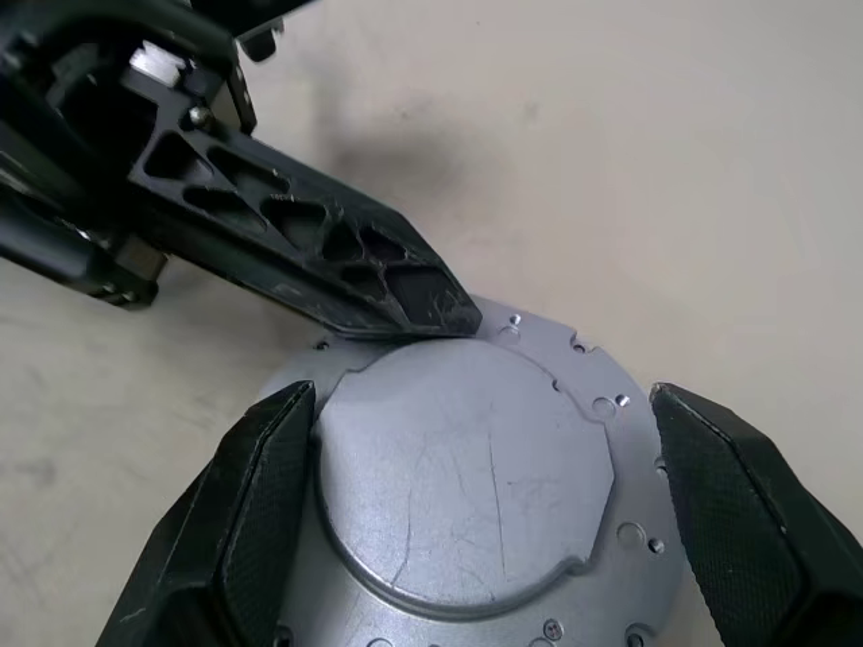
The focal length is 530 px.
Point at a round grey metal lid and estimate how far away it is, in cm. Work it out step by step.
Location: (465, 475)
Endpoints: (320, 481), (612, 474)
Apparent span = √((612 - 320)² + (481 - 474)²) = 292 px
True span ≈ 5.2 cm
Distance = focal length × true span / apparent span = 530 × 5.2 / 292 = 9.4 cm
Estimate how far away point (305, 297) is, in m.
0.111
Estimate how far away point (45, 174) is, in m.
0.099
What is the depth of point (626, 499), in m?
0.096
